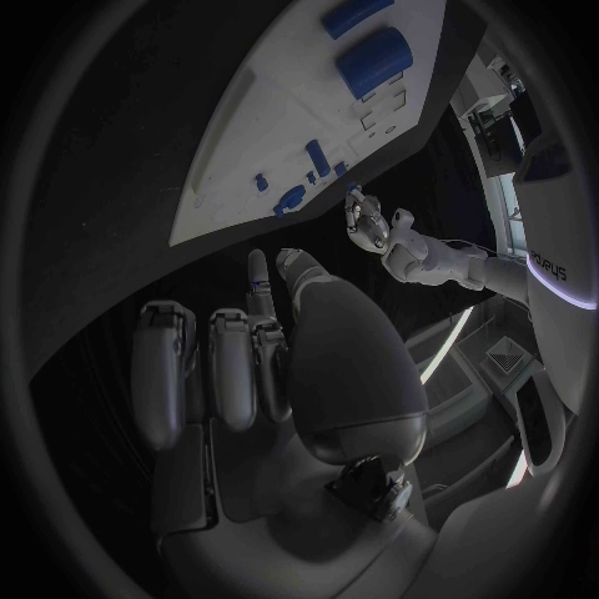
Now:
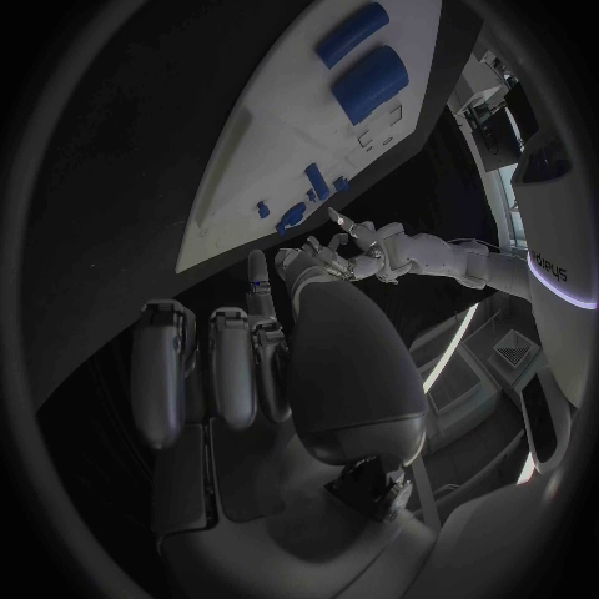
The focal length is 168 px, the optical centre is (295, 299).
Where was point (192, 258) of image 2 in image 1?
[187, 232]
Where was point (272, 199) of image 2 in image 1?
[271, 172]
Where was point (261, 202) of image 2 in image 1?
[260, 175]
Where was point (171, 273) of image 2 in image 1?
[165, 248]
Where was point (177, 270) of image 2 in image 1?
[171, 243]
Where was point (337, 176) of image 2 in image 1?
[338, 161]
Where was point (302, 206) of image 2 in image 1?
[301, 189]
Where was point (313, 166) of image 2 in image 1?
[315, 143]
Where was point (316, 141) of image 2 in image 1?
[318, 117]
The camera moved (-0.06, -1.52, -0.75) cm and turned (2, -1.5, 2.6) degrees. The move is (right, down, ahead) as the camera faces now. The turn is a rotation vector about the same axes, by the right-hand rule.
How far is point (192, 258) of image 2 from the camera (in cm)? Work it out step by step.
In image 1: (187, 232)
Lens distortion: too large to triangulate
Estimated depth ~ 21.5 cm
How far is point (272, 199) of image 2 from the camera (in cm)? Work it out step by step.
In image 1: (271, 172)
Lens distortion: too large to triangulate
Estimated depth ~ 20.1 cm
